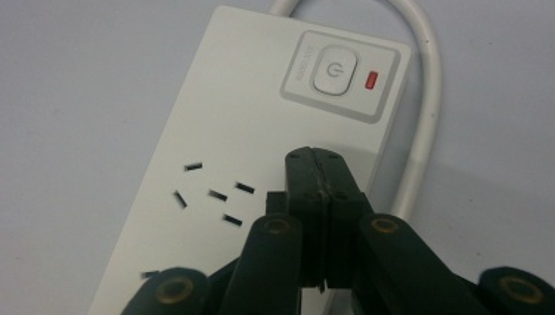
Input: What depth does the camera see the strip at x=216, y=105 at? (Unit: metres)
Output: 0.127 metres.
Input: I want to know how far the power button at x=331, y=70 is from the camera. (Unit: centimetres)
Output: 11.6 centimetres.
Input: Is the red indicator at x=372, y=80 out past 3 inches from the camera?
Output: Yes.
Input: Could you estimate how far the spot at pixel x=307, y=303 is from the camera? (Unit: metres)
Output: 0.097 metres.
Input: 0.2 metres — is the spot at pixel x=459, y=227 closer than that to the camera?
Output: Yes.
